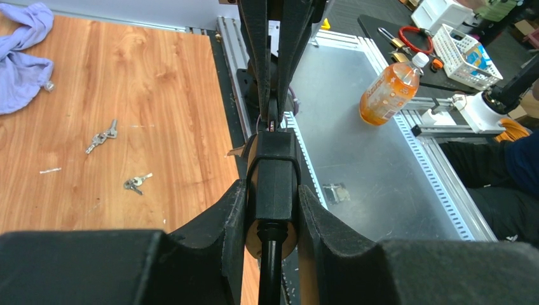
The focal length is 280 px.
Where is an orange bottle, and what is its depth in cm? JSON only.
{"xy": [391, 90], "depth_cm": 64.3}
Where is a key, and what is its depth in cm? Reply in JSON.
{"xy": [139, 179], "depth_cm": 45.3}
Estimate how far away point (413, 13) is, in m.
3.467
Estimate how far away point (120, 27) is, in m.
0.621
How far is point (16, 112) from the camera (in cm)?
44.1
